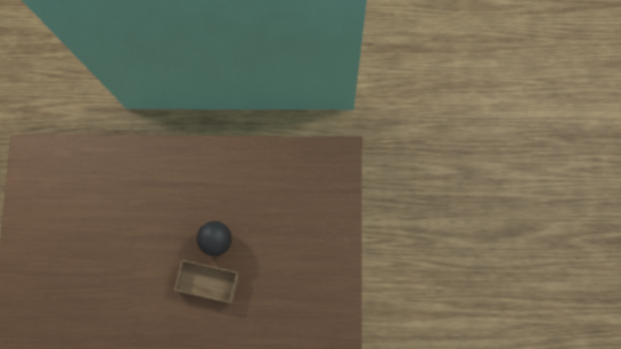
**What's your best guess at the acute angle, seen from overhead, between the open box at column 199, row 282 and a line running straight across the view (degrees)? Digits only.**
12

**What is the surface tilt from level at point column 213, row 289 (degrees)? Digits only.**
0

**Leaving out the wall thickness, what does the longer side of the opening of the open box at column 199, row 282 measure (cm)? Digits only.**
10.6

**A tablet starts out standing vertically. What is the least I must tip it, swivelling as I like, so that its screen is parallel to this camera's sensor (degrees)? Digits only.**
77

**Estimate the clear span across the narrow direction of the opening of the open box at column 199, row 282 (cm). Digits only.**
5.5

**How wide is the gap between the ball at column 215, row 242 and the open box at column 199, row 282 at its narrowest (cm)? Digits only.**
1.9

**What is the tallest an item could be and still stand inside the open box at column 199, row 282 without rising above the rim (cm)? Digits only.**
2.5

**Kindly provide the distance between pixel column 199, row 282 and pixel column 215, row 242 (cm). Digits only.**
10.1

